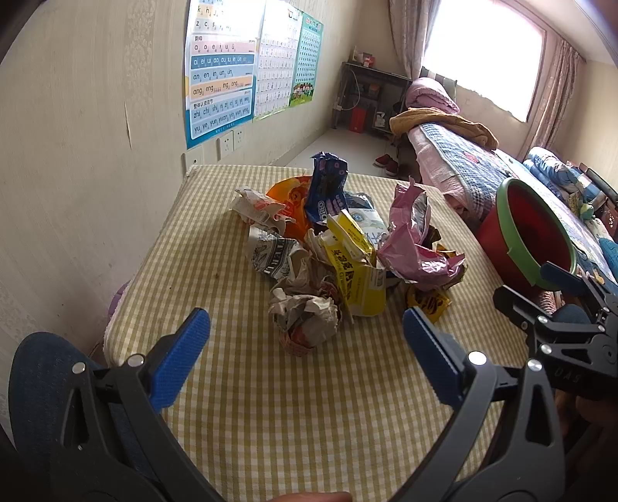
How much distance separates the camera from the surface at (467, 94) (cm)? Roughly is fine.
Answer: 179 centimeters.
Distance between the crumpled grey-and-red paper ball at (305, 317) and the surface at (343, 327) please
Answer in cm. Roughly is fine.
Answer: 7 centimeters.
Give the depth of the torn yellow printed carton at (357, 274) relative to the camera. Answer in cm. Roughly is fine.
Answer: 20 centimeters.
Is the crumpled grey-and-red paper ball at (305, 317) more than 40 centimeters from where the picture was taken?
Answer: No.
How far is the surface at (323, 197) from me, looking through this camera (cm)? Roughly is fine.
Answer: 31 centimeters.
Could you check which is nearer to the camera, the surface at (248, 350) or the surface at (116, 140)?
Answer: The surface at (248, 350).
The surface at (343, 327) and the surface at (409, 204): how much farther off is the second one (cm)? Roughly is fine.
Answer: 8 centimeters.
